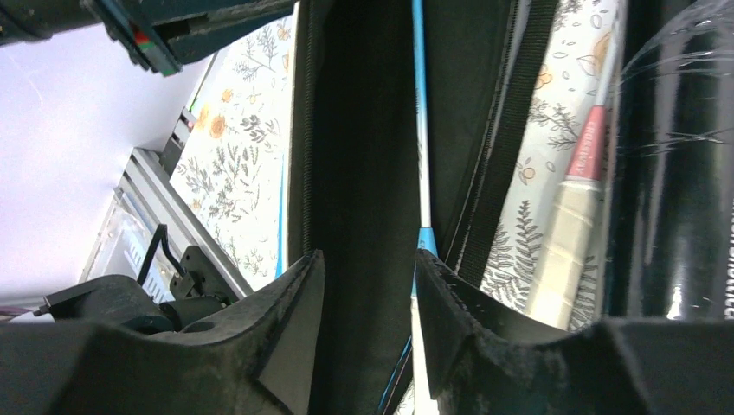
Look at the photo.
nearer of point (259, 146) and point (180, 174) = point (259, 146)
point (390, 46) distance from viewpoint (inches) = 11.3
point (265, 49) depth (from camera) (inches) = 16.0
point (451, 265) → point (390, 46) length (inches) = 6.8
range to point (67, 300) (inches) = 11.3
farther from viewpoint point (451, 265) vs point (587, 201) = point (451, 265)
